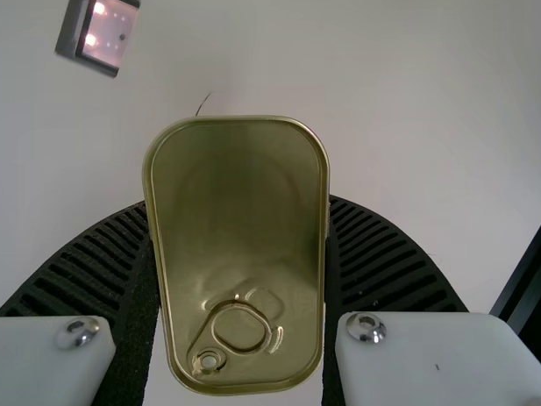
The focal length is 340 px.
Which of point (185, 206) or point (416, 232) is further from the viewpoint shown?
point (416, 232)

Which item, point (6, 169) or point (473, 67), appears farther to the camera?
point (6, 169)

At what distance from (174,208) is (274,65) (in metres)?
0.18

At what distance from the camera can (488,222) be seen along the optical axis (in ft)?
0.87

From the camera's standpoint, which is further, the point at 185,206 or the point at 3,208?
the point at 3,208

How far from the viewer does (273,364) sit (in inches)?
4.55

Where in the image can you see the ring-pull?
[243,349]

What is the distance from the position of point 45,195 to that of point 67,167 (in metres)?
0.03

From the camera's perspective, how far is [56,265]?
88 millimetres

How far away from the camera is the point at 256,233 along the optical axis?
0.358 feet

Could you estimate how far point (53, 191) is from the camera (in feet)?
0.89

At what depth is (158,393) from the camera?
11.94 inches

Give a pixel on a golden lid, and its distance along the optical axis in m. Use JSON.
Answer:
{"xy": [243, 193], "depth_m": 0.106}

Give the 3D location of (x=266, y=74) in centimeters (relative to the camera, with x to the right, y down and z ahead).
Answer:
(-0.3, -9.4, 25.0)

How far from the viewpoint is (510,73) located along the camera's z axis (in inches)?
9.63

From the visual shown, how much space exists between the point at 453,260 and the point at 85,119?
31.0 cm

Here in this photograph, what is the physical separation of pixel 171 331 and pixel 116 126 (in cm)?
19.9

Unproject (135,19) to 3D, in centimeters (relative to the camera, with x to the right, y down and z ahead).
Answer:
(-9.9, -13.4, 24.5)

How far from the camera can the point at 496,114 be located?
25.0 cm
